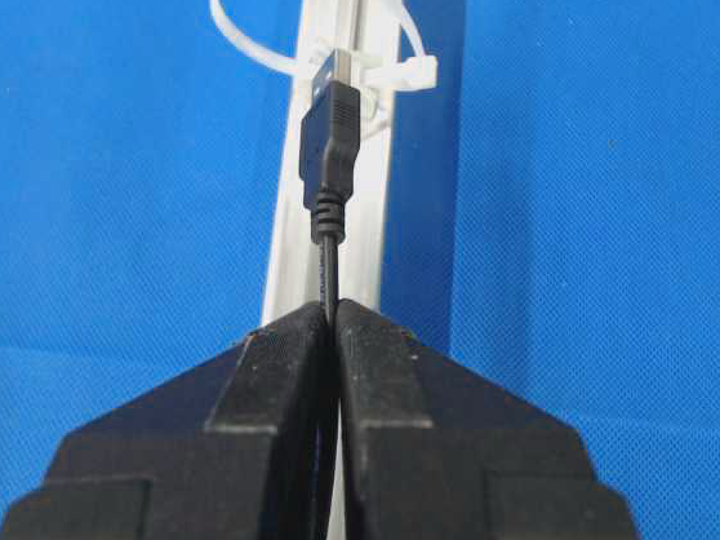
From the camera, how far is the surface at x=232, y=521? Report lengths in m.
Approximately 0.067 meters.

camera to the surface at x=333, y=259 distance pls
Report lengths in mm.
Approximately 160 millimeters.

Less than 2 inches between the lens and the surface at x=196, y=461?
No.

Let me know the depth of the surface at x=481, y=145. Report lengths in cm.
Approximately 26.6 centimeters.

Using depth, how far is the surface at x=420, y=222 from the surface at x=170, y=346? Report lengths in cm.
Approximately 8.2 centimeters.

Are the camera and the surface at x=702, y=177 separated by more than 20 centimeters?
Yes.

